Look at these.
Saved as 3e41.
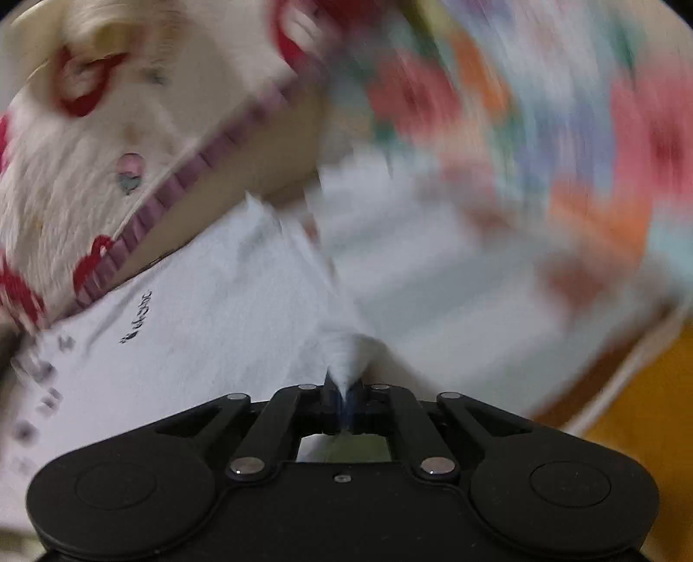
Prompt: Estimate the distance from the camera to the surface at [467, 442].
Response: 6.8cm.

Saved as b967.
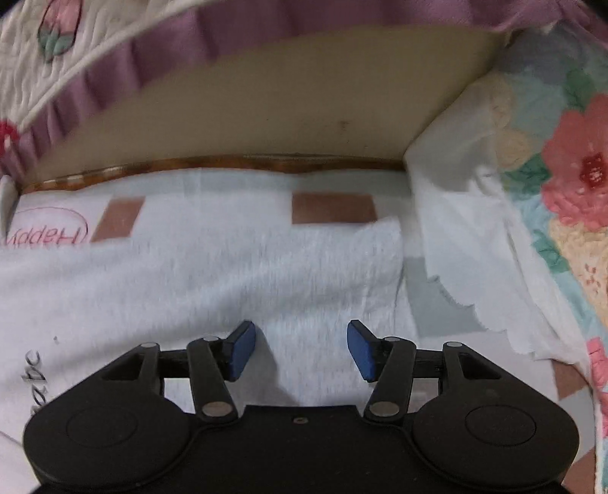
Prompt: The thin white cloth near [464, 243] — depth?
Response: It's roughly 19.8cm from the lens.

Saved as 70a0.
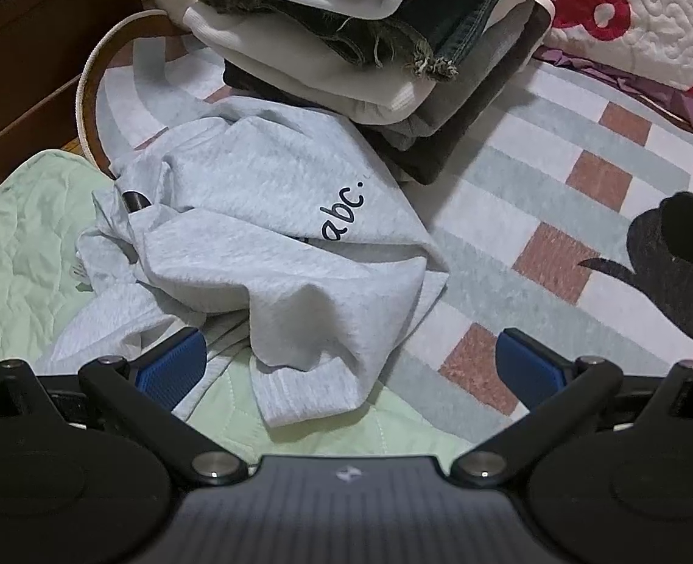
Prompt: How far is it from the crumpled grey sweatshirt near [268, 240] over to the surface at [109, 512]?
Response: Somewhere around 26.2cm.

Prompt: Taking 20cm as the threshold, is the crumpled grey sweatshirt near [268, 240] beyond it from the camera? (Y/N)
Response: Y

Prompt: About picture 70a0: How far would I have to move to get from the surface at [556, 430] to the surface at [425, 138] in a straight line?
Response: Roughly 33.2cm.

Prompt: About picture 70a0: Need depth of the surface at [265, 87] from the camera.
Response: The surface at [265, 87] sits about 42.6cm away.

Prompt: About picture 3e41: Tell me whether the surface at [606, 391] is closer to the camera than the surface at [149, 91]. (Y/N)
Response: Y

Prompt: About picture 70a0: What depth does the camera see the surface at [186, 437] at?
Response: Approximately 7.0cm.

